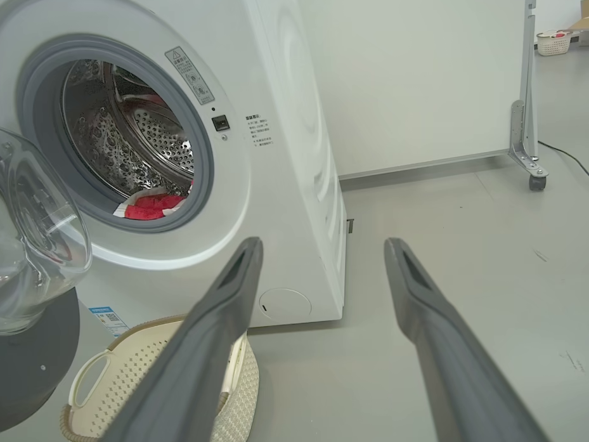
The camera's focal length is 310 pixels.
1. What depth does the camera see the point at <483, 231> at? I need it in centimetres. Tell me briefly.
Relative to the camera, the point at <483, 231> sits at a depth of 72.4cm.
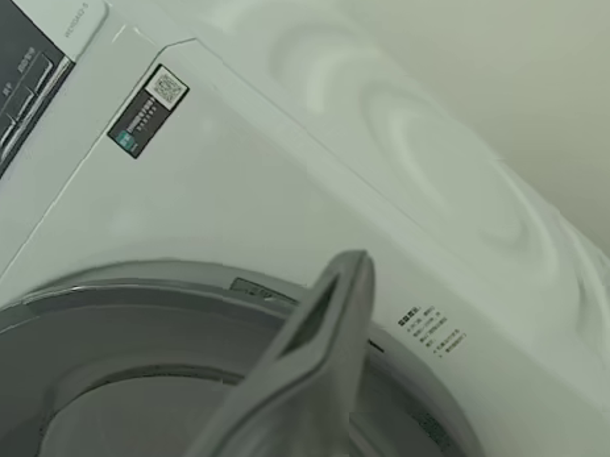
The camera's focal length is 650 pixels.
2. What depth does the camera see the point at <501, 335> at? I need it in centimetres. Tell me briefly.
Relative to the camera, the point at <501, 335> sits at a depth of 42.5cm.
